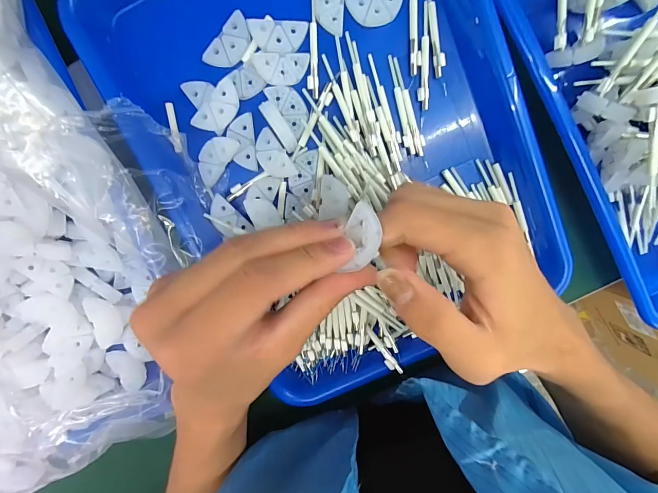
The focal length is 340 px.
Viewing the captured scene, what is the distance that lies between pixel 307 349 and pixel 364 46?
0.745ft

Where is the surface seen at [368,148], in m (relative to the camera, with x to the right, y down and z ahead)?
(0.028, -0.071, 0.248)

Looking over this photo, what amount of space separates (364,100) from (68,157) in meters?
0.185

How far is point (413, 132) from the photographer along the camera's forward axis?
0.823 ft

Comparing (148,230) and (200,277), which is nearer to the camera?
(200,277)

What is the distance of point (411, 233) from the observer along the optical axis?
16.6cm

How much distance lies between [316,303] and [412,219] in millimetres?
62

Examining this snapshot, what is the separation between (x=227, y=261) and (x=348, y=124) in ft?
0.477

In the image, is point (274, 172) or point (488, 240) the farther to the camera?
point (274, 172)

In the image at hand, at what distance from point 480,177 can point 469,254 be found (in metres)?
0.129

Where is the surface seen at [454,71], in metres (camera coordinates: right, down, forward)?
(0.089, -0.125, 0.245)

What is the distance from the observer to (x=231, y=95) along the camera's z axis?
23.1cm

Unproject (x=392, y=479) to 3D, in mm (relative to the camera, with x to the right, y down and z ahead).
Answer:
(41, 151, 221)

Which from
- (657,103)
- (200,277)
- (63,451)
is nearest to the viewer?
(200,277)

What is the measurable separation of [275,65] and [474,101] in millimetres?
144

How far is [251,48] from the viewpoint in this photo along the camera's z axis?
9.15 inches

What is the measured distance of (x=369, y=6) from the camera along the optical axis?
0.229 m

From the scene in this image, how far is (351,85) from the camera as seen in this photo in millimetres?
242

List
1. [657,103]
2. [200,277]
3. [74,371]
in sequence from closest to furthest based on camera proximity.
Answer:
1. [200,277]
2. [657,103]
3. [74,371]

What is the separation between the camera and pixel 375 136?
244 millimetres

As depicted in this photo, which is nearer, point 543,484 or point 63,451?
point 543,484

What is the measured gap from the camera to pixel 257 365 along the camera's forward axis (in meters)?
0.168

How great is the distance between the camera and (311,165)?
25.1 cm
